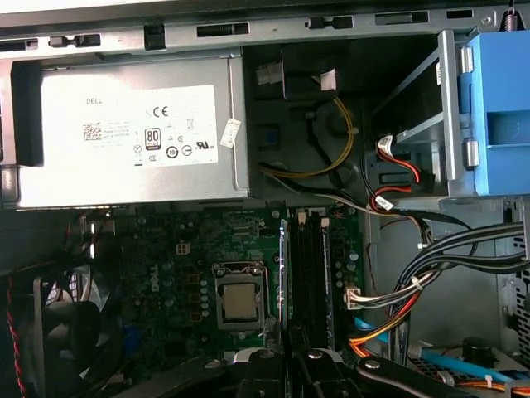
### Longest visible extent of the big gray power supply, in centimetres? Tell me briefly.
In real life, the big gray power supply is about 11.3 centimeters long.

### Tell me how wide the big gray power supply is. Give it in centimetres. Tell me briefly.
For the big gray power supply, the width is 7.9 centimeters.

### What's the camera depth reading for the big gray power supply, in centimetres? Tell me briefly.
The big gray power supply has a depth from the camera of 17.9 centimeters.

